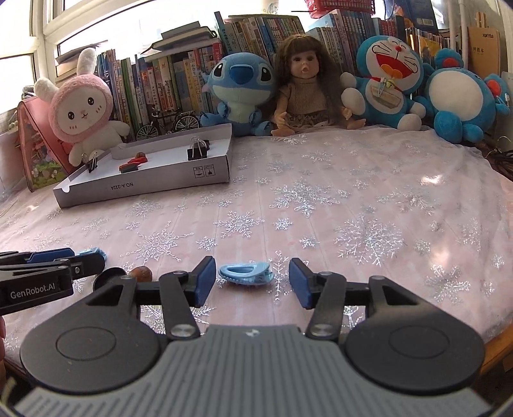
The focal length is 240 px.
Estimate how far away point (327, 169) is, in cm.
30.8
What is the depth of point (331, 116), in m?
0.483
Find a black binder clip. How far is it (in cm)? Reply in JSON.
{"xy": [198, 148], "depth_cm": 39.5}
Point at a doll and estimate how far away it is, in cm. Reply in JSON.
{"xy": [308, 100], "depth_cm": 47.4}
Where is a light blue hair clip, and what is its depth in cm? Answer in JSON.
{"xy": [246, 274], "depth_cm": 15.5}
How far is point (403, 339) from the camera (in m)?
0.045
